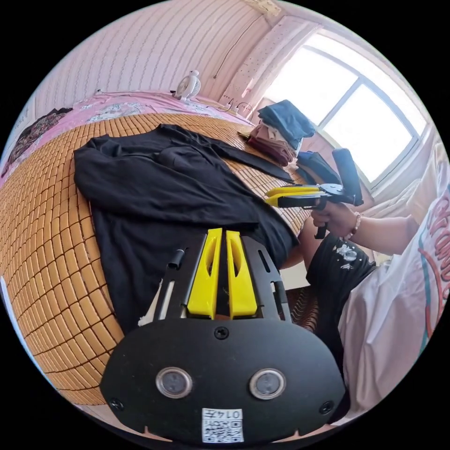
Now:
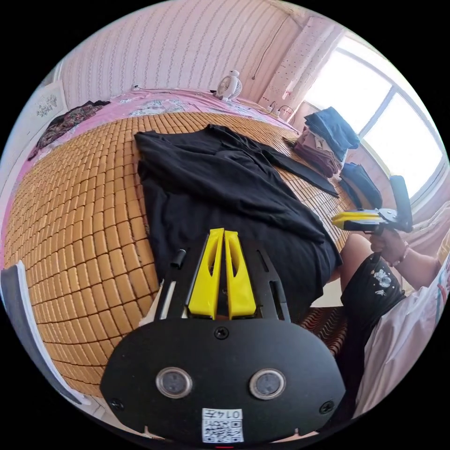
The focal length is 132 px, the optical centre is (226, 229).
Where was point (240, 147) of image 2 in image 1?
[189, 143]
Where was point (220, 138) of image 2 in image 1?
[170, 136]
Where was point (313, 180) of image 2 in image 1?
[266, 169]
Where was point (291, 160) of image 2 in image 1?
[244, 152]
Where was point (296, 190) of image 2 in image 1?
[246, 179]
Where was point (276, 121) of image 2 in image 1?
[234, 118]
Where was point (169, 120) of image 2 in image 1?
[123, 123]
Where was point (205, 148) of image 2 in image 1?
[154, 147]
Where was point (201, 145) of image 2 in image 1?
[150, 145]
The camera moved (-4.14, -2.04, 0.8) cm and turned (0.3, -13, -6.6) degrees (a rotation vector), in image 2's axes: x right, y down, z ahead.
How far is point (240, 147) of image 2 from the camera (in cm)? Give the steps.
Match in image 1: (189, 143)
Lens distortion: too large to triangulate
Depth ≈ 33.4 cm
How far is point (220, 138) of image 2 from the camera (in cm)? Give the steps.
Match in image 1: (170, 136)
Lens distortion: too large to triangulate
Depth ≈ 33.6 cm
